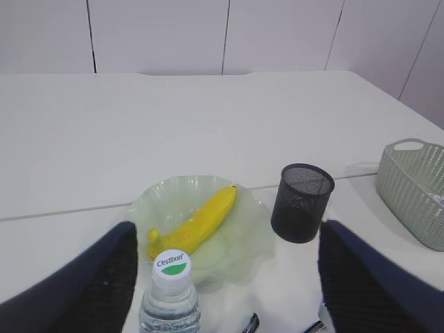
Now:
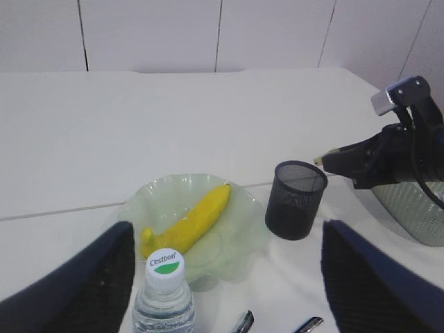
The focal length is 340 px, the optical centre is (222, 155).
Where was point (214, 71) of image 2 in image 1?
[221, 73]
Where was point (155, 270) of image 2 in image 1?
[162, 270]
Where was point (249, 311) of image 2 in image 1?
[254, 314]
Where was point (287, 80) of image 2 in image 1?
[294, 82]
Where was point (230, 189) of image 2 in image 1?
[236, 191]
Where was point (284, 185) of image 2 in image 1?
[290, 188]
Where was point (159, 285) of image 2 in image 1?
[166, 286]
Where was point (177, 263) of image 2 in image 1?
[185, 264]
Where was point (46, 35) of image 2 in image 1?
[55, 36]
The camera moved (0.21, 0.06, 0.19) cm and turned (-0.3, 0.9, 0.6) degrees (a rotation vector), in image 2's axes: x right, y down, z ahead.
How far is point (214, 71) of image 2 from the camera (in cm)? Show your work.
In image 1: (221, 73)
Lens distortion: small
Without the rotation = (221, 73) rotated by (0.3, -0.9, -0.6) degrees = (215, 71)
Shift in x = 215 - 214 = 1 px, too small to triangulate
Depth by eye: about 115.7 cm
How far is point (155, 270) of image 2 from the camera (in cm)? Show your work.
In image 1: (162, 270)
Lens distortion: small
Without the rotation = (162, 270) rotated by (0.3, -0.9, -0.6) degrees = (158, 269)
Shift in x = 158 - 155 = 3 px, too small to triangulate
Depth by eye: about 28.0 cm
